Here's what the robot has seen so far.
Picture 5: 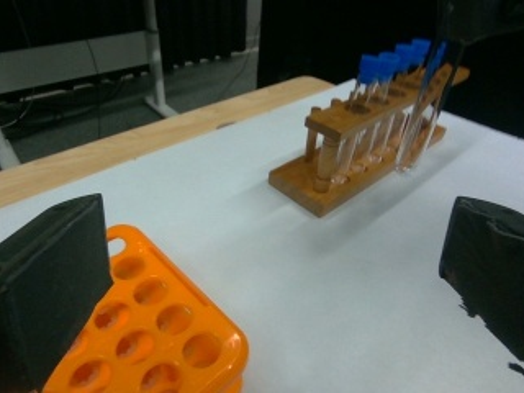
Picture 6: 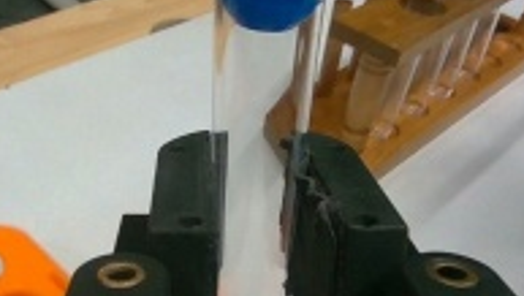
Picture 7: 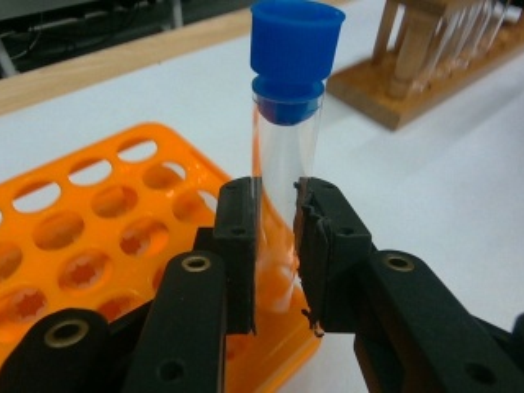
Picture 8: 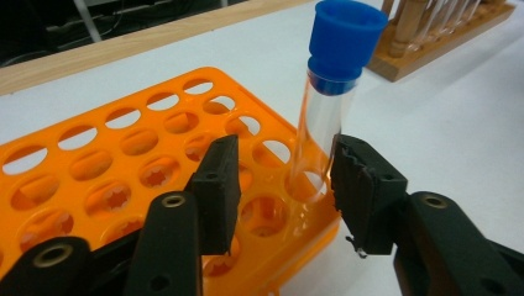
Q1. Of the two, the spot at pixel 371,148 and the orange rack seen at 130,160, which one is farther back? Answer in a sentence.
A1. Of the pair the spot at pixel 371,148 and the orange rack seen at 130,160, the one farther out is the orange rack seen at 130,160.

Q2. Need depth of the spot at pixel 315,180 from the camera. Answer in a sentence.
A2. The spot at pixel 315,180 has a depth from the camera of 9.6 centimeters.

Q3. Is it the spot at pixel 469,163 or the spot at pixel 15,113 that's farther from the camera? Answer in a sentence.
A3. For the spot at pixel 469,163 versus the spot at pixel 15,113, the deeper object is the spot at pixel 15,113.

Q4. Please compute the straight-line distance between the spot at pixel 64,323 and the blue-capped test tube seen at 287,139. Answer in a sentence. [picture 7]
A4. Going straight from the spot at pixel 64,323 to the blue-capped test tube seen at 287,139 covers 5.0 centimeters.

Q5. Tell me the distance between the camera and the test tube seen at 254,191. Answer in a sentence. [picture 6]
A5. The z-distance from the camera to the test tube seen at 254,191 is 7.5 centimeters.

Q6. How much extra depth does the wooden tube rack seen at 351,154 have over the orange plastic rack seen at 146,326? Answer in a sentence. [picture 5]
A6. The wooden tube rack seen at 351,154 is more remote from the camera than the orange plastic rack seen at 146,326 by 15.3 centimeters.

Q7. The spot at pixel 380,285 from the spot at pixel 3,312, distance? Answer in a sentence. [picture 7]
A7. The actual distance between the spot at pixel 380,285 and the spot at pixel 3,312 is close to 11.0 centimeters.

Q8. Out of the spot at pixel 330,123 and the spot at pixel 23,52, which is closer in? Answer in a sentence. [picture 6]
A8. Of the spot at pixel 330,123 and the spot at pixel 23,52, nearest the camera position is the spot at pixel 330,123.

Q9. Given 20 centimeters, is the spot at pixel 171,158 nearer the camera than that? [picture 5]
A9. no

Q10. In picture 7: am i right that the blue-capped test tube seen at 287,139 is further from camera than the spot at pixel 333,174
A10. no

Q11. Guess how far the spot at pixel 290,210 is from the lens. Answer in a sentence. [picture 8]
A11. Relative to the camera, the spot at pixel 290,210 sits at a depth of 10.4 centimeters.

